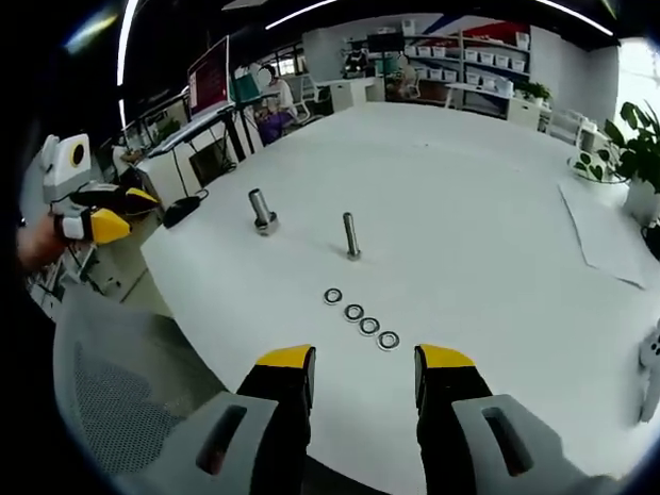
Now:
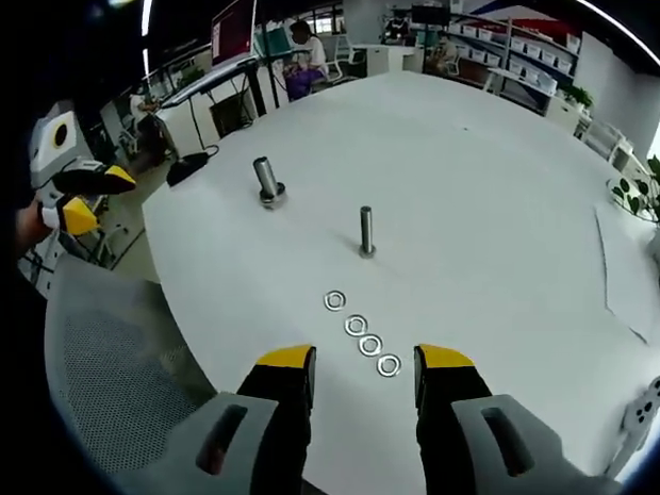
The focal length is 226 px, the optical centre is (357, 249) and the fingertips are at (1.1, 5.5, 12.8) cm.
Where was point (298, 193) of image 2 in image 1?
[287, 219]
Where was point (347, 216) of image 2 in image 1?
[333, 230]
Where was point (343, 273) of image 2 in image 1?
[335, 273]
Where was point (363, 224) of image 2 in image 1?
[347, 229]
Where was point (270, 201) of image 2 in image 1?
[265, 227]
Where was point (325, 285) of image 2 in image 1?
[321, 287]
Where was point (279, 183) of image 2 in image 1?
[271, 212]
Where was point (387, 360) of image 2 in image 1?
[385, 337]
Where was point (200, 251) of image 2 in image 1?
[205, 278]
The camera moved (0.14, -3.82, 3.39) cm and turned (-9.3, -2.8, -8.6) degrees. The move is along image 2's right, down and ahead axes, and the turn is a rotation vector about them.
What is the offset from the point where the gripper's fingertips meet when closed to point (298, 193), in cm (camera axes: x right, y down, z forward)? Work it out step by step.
Match in image 1: (287, 219)
Lens distortion: small
Without the rotation = (287, 219) rotated by (9.3, 2.8, 8.6) degrees = (305, 172)
Shift in y = 172 - 193 = -21 px
Pixels from centre = 172 - 249 = -77 px
Depth = (focal length × move down - pixels from centre × move ahead) / shift = (226 × (-3.82) - (-77) × 3.39) / (-21) = (-863.32 - (-261.03)) / (-21) = -602.29 / (-21) = 28.7 cm
Right of the camera ≈ -7.8 cm
Down from the camera ≈ -7.4 cm
Offset = (right, down, depth) - fingertips = (-7.8, -7.4, 28.7) - (1.1, 5.5, 12.8) = (-8.9, -12.9, 15.9) cm
Between the fingers? no
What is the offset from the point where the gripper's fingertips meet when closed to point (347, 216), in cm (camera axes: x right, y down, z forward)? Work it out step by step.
Match in image 1: (333, 230)
Lens distortion: small
Without the rotation = (333, 230) rotated by (9.3, 2.8, 8.6) degrees = (350, 190)
Shift in y = 190 - 216 = -26 px
Pixels from centre = 190 - 249 = -59 px
Depth = (focal length × move down - pixels from centre × move ahead) / shift = (226 × (-3.82) - (-59) × 3.39) / (-26) = (-863.32 - (-200.01)) / (-26) = -663.31 / (-26) = 25.5 cm
Right of the camera = (x - centre x) × depth / focal length = (347 - 357) × 25.5 / 226 = -1.1 cm
Down from the camera = (y - centre y) × depth / focal length = (216 - 249) × 25.5 / 226 = -3.7 cm
Offset = (right, down, depth) - fingertips = (-1.1, -3.7, 25.5) - (1.1, 5.5, 12.8) = (-2.2, -9.2, 12.7) cm
Between the fingers? no
